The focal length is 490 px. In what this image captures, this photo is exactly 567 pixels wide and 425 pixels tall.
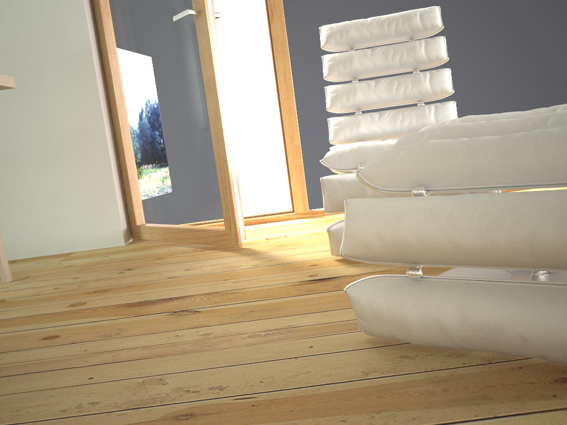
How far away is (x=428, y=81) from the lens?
217 centimetres

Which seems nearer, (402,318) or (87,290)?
(402,318)

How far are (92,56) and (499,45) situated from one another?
2.18 metres

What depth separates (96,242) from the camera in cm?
264

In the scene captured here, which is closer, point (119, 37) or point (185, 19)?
point (185, 19)

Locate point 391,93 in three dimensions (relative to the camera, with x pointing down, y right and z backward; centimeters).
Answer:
(-47, 48, -220)

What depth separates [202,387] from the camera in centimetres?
92

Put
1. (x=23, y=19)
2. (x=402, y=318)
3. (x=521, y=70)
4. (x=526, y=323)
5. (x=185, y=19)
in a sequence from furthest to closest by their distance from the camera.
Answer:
1. (x=521, y=70)
2. (x=23, y=19)
3. (x=185, y=19)
4. (x=402, y=318)
5. (x=526, y=323)

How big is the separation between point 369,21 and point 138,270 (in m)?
1.52

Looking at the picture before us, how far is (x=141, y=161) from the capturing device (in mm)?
2572

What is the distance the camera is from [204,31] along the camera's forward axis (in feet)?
6.61

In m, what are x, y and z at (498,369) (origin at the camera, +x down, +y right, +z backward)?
(0.29, 0.37, -0.84)

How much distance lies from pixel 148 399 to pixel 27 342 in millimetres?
581

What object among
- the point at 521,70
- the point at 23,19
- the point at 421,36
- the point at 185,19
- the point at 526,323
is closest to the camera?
the point at 526,323

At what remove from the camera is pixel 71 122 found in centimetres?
257

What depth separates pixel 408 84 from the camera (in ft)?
7.15

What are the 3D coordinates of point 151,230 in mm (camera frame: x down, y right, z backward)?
(172, -693, -2587)

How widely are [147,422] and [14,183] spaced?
7.21 feet

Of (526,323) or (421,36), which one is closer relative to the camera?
(526,323)

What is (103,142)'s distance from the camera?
8.48ft

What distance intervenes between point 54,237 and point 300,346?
204cm

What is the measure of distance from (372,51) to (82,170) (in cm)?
160

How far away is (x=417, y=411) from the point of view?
2.46 feet
